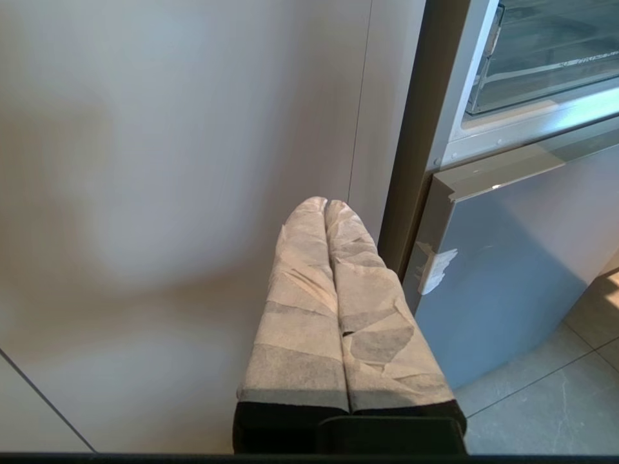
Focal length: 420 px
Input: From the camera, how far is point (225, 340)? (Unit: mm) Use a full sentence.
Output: The camera sees point (225, 340) at a depth of 638 millimeters.
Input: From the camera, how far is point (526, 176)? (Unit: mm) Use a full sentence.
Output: The camera sees point (526, 176) at a depth of 582 millimeters.
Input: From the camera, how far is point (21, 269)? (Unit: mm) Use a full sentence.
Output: The camera sees point (21, 269) at a depth of 392 millimeters.
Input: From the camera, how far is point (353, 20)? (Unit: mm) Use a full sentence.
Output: The camera sees point (353, 20) at a depth of 396 millimeters.
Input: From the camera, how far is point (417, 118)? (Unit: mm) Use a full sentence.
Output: The camera sees point (417, 118) at a depth of 533 millimeters.
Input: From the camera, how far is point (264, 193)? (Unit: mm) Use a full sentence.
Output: The camera sees point (264, 193) at a depth of 481 millimeters.
